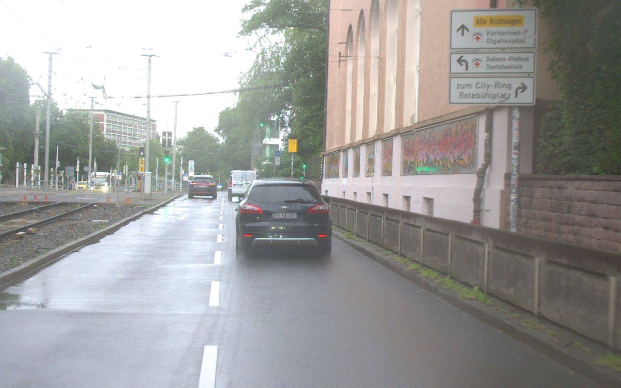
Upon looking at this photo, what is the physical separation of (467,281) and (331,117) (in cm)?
5199

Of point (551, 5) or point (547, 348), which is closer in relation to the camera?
point (547, 348)

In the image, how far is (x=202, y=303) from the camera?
13.2 metres

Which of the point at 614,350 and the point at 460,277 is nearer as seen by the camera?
the point at 614,350

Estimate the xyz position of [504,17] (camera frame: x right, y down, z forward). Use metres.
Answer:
(3.32, -2.90, 18.76)

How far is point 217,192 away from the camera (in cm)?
7170

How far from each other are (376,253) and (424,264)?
11.5ft

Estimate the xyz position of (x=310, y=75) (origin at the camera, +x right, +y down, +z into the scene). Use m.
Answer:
(0.11, -6.75, 65.84)

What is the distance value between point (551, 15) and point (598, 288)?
1246 cm

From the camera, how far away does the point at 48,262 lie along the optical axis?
1785 centimetres

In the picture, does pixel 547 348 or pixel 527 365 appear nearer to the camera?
pixel 527 365

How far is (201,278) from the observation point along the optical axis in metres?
16.3

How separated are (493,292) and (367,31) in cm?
3313

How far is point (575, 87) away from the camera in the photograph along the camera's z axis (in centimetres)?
1767

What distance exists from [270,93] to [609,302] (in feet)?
217

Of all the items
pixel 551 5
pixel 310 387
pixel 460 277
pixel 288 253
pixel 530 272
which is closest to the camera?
pixel 310 387

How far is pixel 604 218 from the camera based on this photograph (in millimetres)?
15440

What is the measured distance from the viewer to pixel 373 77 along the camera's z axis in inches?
1796

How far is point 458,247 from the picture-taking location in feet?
50.1

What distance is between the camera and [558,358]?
937 cm

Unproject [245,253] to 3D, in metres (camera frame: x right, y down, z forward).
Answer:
(-1.12, 1.12, 19.65)

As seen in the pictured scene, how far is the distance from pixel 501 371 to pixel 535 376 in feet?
0.86

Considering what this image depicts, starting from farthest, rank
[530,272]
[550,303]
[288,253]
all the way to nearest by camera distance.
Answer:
[288,253] > [530,272] > [550,303]
